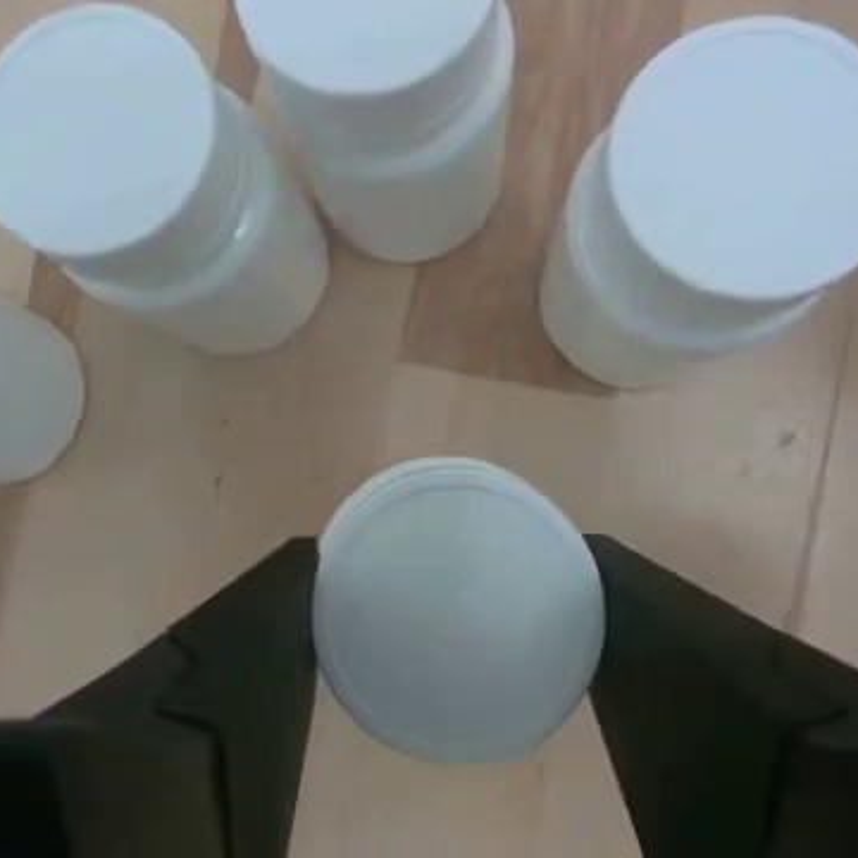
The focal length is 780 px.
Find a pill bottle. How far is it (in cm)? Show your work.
Position in the image: (461, 606)
Endpoints: (458, 458), (458, 763)
Apparent size = 763 - 458 = 305 px
Actual size ≈ 3.7 cm
Depth = focal length × actual size / apparent size = 780 × 3.7 / 305 = 9.5 cm
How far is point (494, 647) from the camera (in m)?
0.092
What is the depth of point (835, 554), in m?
0.154
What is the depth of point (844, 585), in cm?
15.4
